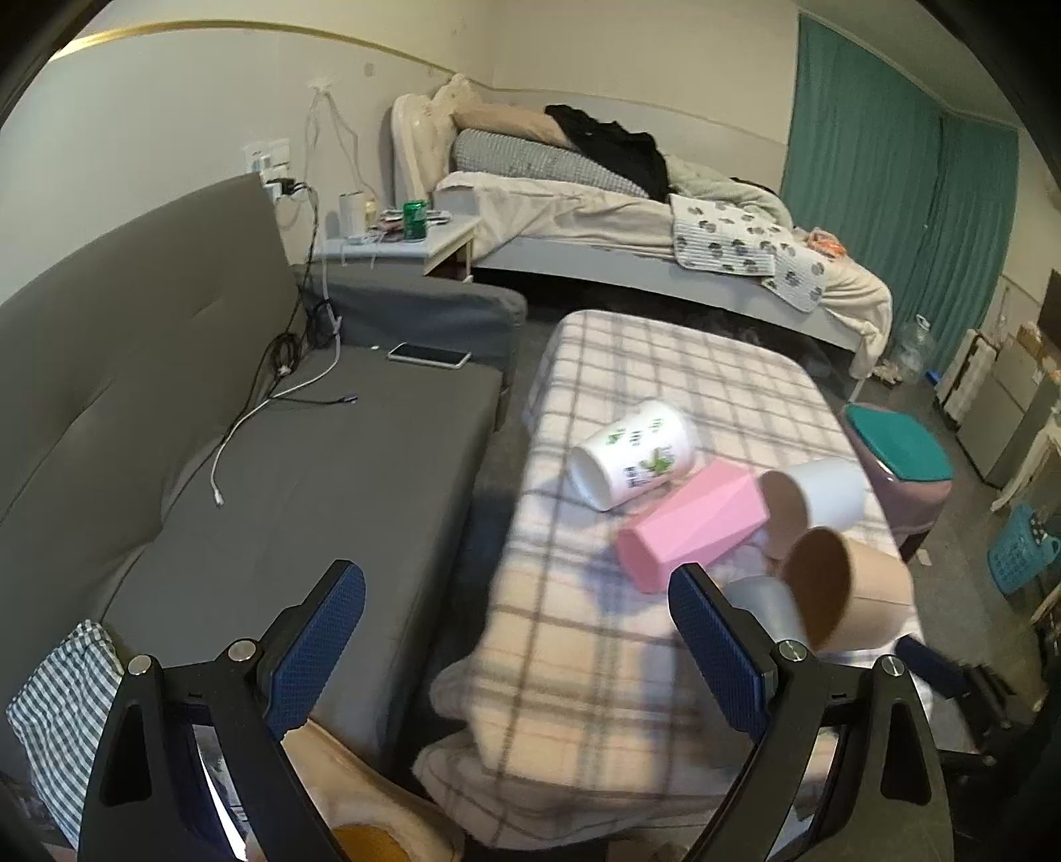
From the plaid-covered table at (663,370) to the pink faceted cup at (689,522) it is 28 cm.
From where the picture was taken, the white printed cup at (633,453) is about 28 cm away.
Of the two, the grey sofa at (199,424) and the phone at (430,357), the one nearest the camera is the grey sofa.
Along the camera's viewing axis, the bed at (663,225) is 124 cm out.
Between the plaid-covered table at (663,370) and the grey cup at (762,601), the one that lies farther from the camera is the plaid-covered table.
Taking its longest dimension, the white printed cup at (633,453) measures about 11 cm.
